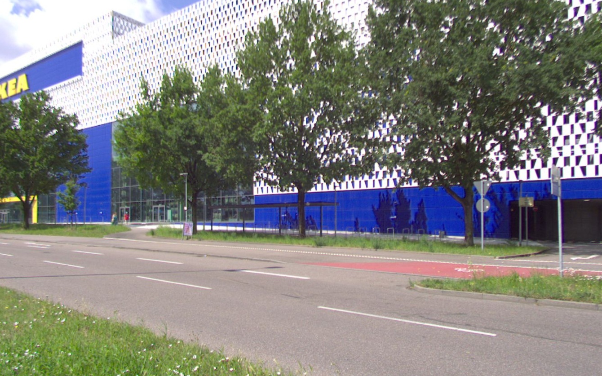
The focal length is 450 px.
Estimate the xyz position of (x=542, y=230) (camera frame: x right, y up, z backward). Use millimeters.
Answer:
(24533, -4245, -46555)

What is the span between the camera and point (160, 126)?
123ft

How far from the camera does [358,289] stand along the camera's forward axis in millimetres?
10777

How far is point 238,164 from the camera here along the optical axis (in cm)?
2993

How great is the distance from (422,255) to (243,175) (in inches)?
683

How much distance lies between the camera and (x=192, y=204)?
39.2 m

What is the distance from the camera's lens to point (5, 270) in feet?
40.6

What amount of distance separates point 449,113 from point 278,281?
13.2 metres

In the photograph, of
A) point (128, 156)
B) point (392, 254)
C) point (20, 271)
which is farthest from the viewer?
point (128, 156)

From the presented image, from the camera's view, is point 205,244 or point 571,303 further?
point 205,244

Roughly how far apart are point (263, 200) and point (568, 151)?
2911cm

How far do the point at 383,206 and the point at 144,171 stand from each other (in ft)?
69.8

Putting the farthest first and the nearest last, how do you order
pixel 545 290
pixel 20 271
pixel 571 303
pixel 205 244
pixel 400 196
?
pixel 400 196 → pixel 205 244 → pixel 20 271 → pixel 545 290 → pixel 571 303

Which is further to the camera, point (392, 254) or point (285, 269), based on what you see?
point (392, 254)

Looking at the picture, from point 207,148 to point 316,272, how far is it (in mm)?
21787

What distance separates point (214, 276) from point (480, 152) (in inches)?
712

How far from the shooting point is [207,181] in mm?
35178

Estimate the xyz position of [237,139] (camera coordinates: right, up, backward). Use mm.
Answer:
(-3945, 2920, -27736)

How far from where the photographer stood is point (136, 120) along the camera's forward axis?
123 ft

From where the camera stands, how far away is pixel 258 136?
26653 mm

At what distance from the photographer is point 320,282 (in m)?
11.8

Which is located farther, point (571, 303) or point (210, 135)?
point (210, 135)

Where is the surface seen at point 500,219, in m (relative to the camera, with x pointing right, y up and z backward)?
(15.72, -2.46, -36.08)
